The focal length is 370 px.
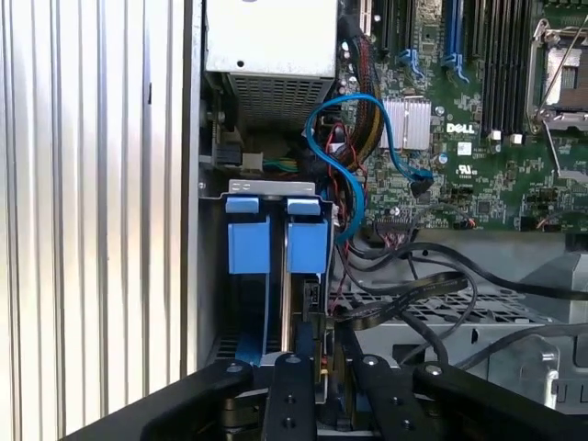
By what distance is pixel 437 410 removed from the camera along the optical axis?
101mm

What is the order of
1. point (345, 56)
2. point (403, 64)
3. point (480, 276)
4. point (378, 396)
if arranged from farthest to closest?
point (480, 276)
point (403, 64)
point (345, 56)
point (378, 396)

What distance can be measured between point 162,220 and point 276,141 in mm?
125

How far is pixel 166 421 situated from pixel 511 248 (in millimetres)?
365

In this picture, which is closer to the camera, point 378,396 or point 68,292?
point 378,396

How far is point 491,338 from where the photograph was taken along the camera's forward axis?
260 mm

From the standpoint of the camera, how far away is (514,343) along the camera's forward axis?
0.777ft

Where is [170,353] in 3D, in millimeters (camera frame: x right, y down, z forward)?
(-115, 119, 338)

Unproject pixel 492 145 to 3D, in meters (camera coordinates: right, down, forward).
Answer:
(0.184, -0.074, 0.333)

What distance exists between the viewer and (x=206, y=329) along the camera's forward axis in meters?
0.23

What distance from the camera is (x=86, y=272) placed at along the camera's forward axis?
326 millimetres

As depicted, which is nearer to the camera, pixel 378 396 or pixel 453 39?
pixel 378 396

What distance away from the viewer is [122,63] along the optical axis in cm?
31.8

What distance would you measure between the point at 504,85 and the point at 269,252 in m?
0.28

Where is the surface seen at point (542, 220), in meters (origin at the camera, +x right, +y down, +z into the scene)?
(0.237, -0.005, 0.342)

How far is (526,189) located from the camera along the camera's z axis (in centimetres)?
34.2

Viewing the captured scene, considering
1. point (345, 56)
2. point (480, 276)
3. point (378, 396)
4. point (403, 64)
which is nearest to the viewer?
point (378, 396)

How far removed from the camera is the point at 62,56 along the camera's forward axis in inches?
12.28

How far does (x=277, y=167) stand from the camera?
0.25 metres

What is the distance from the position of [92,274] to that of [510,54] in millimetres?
426

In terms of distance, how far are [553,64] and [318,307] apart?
1.062ft

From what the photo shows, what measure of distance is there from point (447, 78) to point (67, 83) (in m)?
0.34

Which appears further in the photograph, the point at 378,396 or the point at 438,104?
the point at 438,104
